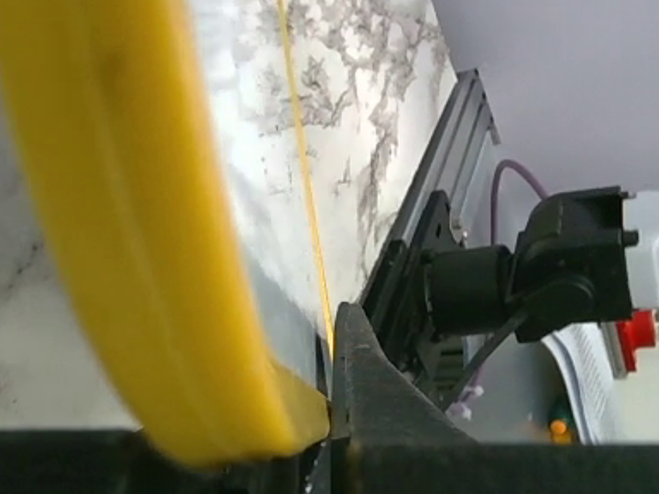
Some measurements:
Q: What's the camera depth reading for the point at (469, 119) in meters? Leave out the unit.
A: 0.672
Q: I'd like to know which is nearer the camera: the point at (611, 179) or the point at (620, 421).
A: point at (611, 179)
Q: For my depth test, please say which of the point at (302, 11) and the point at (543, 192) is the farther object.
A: point at (543, 192)
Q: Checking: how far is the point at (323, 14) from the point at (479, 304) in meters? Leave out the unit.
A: 0.215
